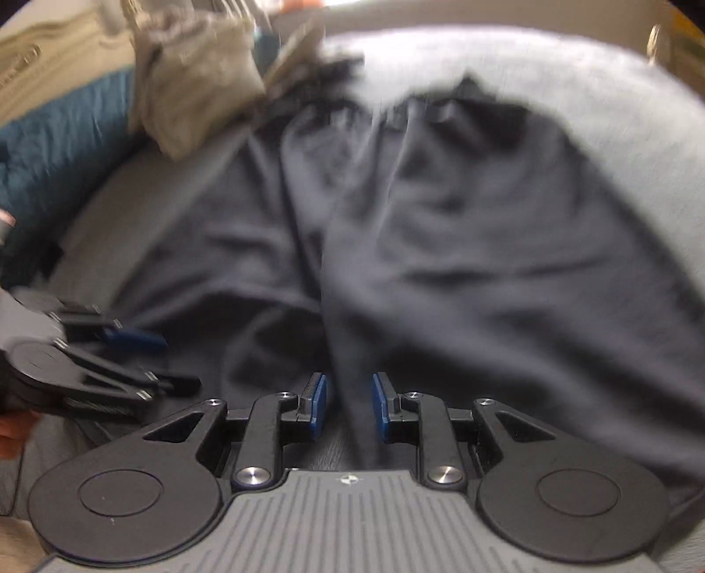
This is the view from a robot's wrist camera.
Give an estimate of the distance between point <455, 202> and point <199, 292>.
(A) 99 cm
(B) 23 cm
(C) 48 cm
(B)
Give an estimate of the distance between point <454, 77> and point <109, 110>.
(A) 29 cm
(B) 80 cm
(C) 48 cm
(B)
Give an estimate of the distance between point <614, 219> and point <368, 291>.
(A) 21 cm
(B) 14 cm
(A)
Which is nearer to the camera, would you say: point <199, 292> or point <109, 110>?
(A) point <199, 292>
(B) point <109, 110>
(A)
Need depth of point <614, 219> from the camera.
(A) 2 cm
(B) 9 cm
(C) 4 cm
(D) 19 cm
(D)
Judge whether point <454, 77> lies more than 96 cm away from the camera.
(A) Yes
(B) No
(B)
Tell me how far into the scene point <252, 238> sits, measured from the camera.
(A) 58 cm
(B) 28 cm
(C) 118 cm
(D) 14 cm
(B)
